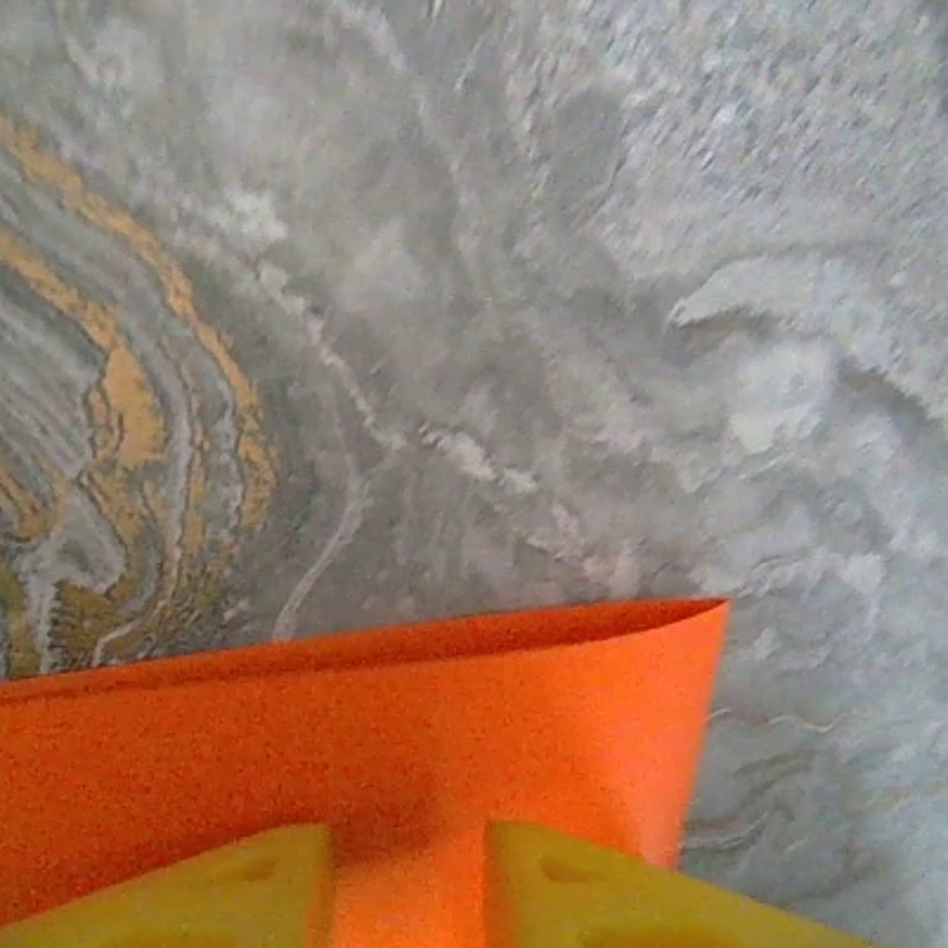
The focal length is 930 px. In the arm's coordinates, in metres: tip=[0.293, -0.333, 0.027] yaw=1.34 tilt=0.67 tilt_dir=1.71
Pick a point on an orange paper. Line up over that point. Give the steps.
Orange paper: at (31, 795)
Going straight down, the gripper lands at: (368, 845)
Gap right in the image ≈ -0.032 m
Gap up in the image ≈ 0.015 m
Image right, in the arm's axes = (cos(yaw), sin(yaw)) = (cos(1.34), sin(1.34)) = (0.229, 0.973)
Image up, in the arm's axes = (-sin(yaw), cos(yaw)) = (-0.973, 0.229)
Move = gap right · image right + gap up · image up = -0.032 · (0.229, 0.973) + 0.015 · (-0.973, 0.229) = (-0.022, -0.028) m
Target = tip + move = (0.293, -0.333) + (-0.022, -0.028) = (0.271, -0.361) m
Length of the move = √((-0.022)² + (-0.028)²) = 0.036 m
Already lined up (within 0.02 m)? 0.036 ≥ 0.02, so no
